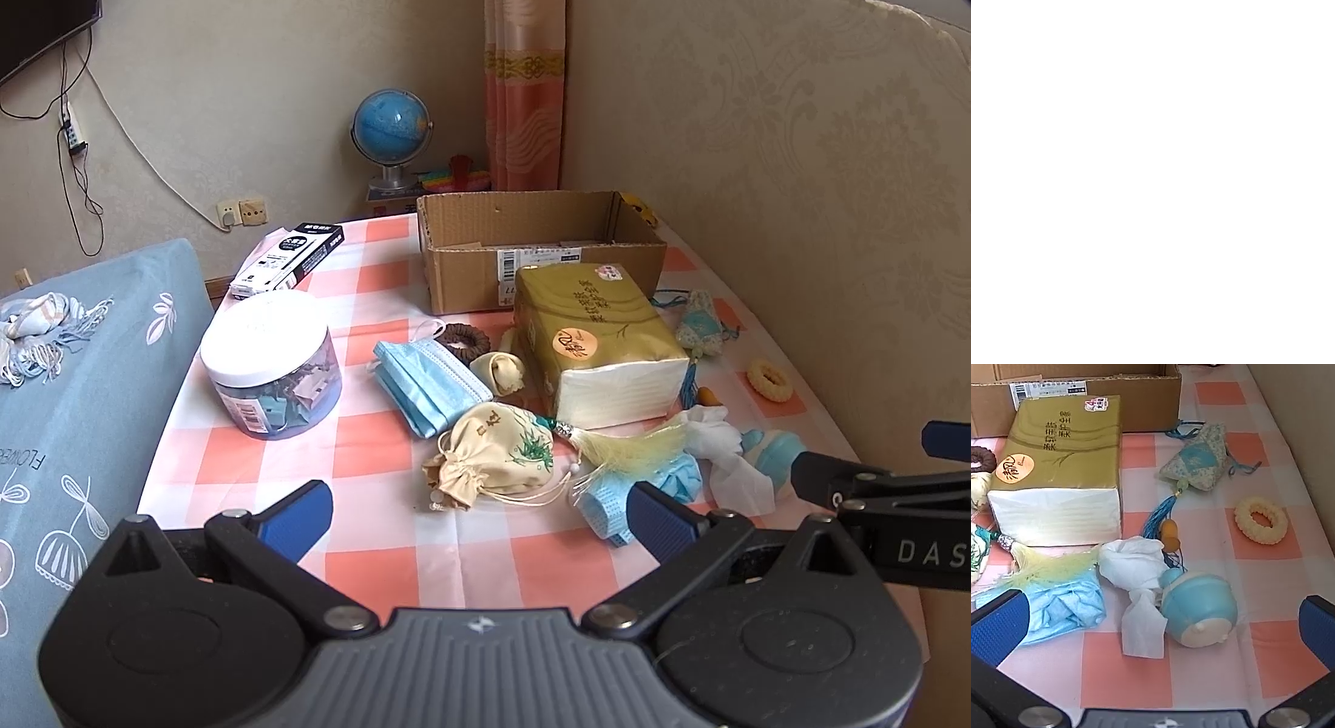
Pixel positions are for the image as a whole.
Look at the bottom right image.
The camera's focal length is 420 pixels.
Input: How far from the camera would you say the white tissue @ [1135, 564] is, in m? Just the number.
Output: 0.269
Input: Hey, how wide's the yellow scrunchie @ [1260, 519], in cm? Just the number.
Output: 4.8
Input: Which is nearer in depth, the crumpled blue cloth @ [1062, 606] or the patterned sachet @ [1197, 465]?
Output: crumpled blue cloth
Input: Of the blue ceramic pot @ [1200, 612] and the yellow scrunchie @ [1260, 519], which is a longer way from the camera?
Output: yellow scrunchie
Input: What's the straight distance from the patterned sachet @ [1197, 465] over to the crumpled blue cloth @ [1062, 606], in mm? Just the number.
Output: 173
